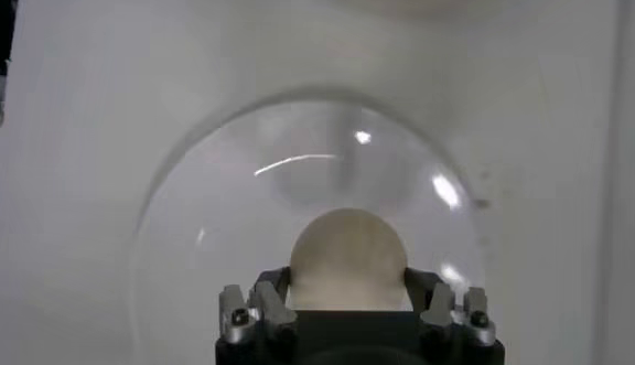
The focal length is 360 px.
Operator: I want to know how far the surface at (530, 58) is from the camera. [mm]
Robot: Looks like 382 mm.
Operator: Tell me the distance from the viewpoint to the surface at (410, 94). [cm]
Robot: Close to 36.2 cm.
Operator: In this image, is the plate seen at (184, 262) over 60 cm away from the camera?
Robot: no
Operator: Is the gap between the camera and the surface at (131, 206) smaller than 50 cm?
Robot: yes
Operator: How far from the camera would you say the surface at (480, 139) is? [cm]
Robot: Roughly 37.2 cm.
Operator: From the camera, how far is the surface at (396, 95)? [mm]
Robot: About 360 mm.
